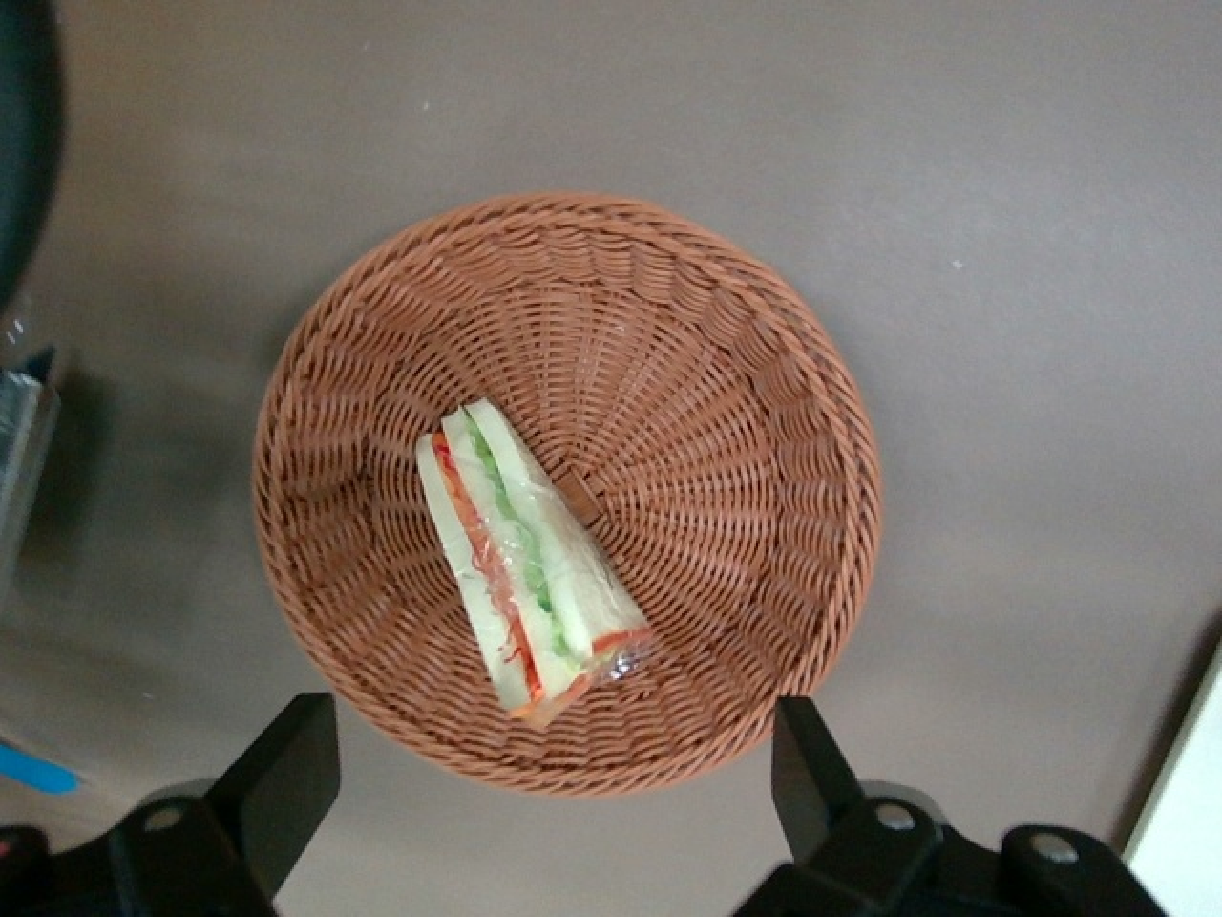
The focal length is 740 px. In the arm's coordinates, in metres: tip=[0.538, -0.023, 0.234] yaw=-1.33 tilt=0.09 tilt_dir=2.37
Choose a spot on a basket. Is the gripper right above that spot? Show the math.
Basket: at (673, 383)
Where the gripper would land: (623, 480)
Gap right in the picture ≈ 0.025 m
Gap up in the picture ≈ 0.048 m
Picture right, in the arm's axes = (cos(yaw), sin(yaw)) = (cos(-1.33), sin(-1.33)) = (0.238, -0.971)
Picture up, in the arm's axes = (-sin(yaw), cos(yaw)) = (0.971, 0.238)
Move = gap right · picture right + gap up · picture up = 0.025 · (0.238, -0.971) + 0.048 · (0.971, 0.238) = (0.053, -0.013) m
New position = tip + move = (0.538, -0.023) + (0.053, -0.013) = (0.591, -0.036) m
Length of the move = √(0.053² + (-0.013)²) = 0.055 m
Lined up (within 0.02 m)? 0.055 ≥ 0.02, so no
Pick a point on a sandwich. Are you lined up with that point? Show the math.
Sandwich: at (558, 625)
Where the gripper would land: (623, 480)
Gap right in the picture ≈ -0.019 m
Gap up in the picture ≈ -0.037 m
Picture right, in the arm's axes = (cos(yaw), sin(yaw)) = (cos(-1.33), sin(-1.33)) = (0.238, -0.971)
Picture up, in the arm's axes = (-sin(yaw), cos(yaw)) = (0.971, 0.238)
Move = gap right · picture right + gap up · picture up = -0.019 · (0.238, -0.971) + (-0.037) · (0.971, 0.238) = (-0.040, 0.010) m
New position = tip + move = (0.538, -0.023) + (-0.040, 0.010) = (0.498, -0.013) m
Length of the move = √((-0.040)² + 0.010²) = 0.041 m
Lined up (within 0.02 m)? 0.041 ≥ 0.02, so no
